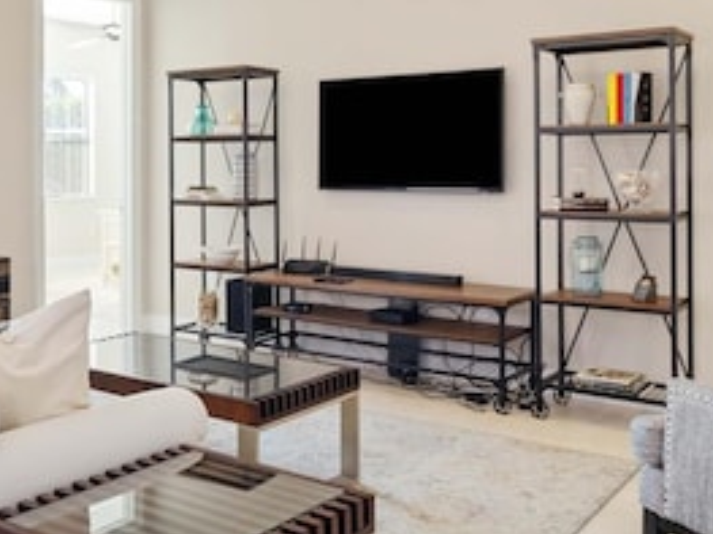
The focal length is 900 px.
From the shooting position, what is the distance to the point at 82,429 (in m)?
2.06

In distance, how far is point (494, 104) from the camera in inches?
201

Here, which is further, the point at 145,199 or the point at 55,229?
the point at 55,229

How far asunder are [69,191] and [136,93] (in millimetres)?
3627

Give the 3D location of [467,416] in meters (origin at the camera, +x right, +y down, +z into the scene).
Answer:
(0.52, 0.72, 4.69)

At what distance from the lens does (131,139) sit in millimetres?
6407

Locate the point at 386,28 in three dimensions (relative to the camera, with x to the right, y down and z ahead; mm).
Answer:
(168, -1459, 5477)

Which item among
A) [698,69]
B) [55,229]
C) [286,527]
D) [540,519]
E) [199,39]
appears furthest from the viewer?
[55,229]

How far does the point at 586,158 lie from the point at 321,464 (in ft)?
7.41

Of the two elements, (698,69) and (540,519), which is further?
(698,69)

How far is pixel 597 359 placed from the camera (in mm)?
5025

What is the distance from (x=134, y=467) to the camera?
2.11 metres

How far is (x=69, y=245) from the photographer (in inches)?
378

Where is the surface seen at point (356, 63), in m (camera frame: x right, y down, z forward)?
(-0.01, -1.27, 5.59)

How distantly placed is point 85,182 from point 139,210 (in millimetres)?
3717

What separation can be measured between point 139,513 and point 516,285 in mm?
3615

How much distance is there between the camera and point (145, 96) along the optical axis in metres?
6.47

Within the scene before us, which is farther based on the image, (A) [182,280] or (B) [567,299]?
(A) [182,280]

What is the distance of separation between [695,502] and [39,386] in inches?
74.4

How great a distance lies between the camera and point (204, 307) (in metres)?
5.32

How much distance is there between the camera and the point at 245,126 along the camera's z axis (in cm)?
564

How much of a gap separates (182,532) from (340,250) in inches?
159

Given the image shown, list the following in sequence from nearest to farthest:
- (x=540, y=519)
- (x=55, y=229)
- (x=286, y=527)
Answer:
(x=286, y=527) < (x=540, y=519) < (x=55, y=229)
